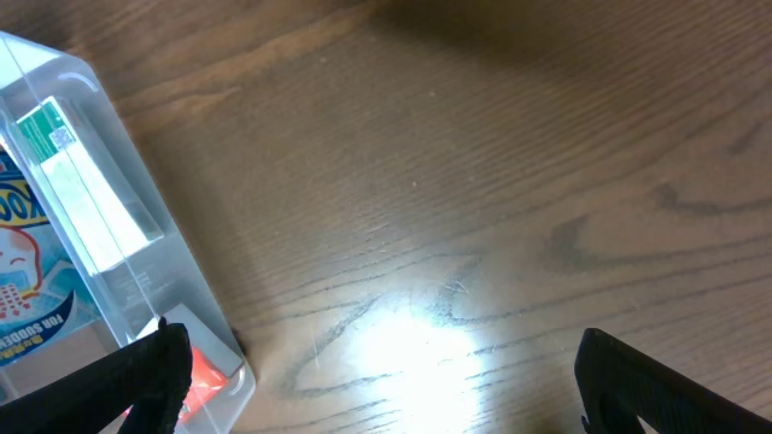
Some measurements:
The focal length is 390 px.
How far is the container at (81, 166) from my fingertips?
282 mm.
